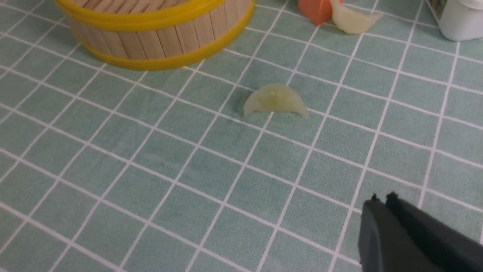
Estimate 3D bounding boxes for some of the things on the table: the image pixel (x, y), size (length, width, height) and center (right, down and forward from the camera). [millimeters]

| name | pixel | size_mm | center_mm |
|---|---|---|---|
| translucent half-round slice | [275, 97] | [60, 19, 28] | [33, -31, 323] |

